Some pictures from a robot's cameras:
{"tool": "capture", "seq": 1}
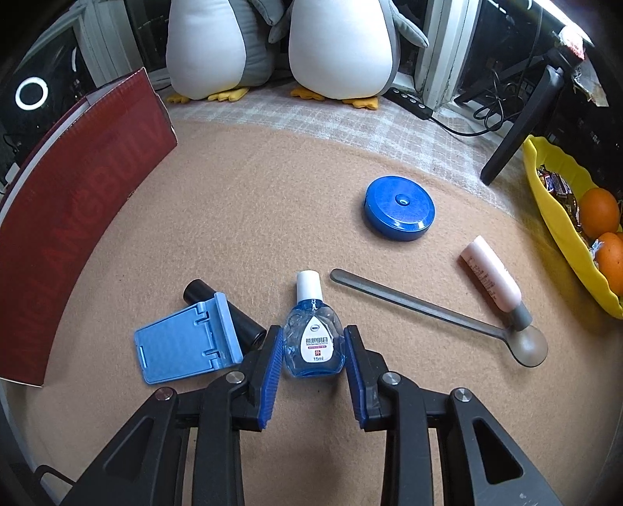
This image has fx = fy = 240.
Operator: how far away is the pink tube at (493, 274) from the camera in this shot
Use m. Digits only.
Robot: 0.122
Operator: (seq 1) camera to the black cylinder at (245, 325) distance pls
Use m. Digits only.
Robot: 0.118
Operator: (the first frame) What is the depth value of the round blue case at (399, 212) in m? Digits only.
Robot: 0.143
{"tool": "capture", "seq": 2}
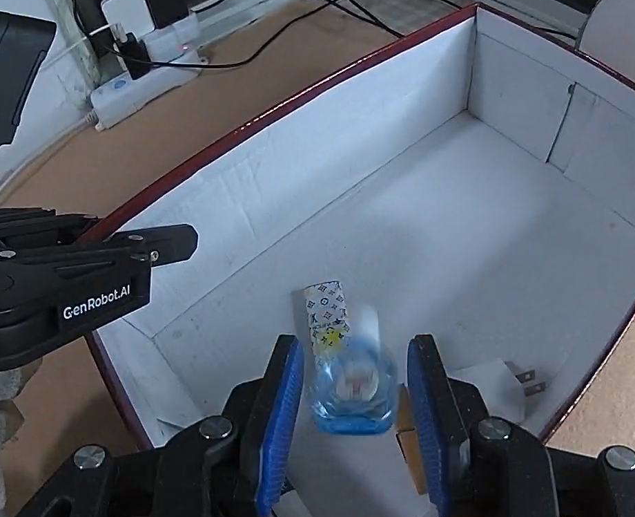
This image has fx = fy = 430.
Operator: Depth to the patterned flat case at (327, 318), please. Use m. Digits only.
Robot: 0.237
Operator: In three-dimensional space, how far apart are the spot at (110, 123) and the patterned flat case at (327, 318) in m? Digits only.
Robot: 0.312
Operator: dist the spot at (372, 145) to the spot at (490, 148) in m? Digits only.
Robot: 0.099
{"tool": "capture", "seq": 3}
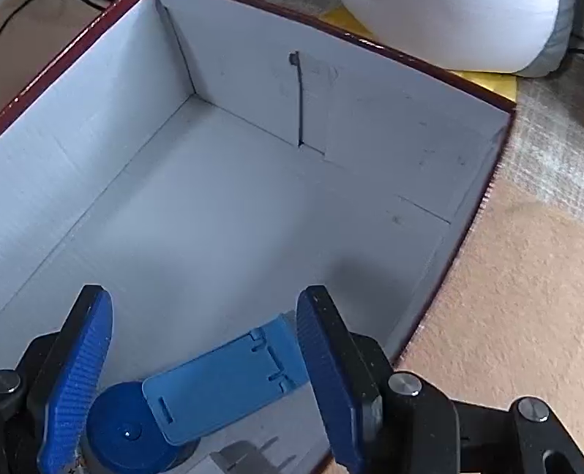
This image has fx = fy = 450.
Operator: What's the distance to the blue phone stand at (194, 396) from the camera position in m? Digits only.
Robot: 0.198
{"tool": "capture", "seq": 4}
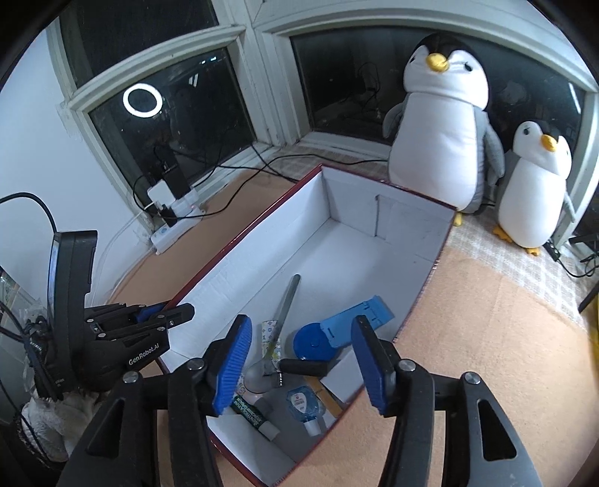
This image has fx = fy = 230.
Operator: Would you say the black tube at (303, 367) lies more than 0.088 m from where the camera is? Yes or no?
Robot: yes
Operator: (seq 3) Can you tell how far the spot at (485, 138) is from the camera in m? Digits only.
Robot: 0.169
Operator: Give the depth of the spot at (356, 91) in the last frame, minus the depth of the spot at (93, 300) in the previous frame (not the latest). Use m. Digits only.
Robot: 0.298
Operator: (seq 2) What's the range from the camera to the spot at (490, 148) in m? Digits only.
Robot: 0.300
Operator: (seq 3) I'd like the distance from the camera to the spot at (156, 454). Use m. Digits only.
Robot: 0.186
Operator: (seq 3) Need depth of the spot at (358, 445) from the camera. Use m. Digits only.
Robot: 0.073
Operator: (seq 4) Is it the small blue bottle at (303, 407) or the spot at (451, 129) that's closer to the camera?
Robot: small blue bottle at (303, 407)
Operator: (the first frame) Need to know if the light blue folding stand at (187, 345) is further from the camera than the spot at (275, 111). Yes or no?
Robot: no
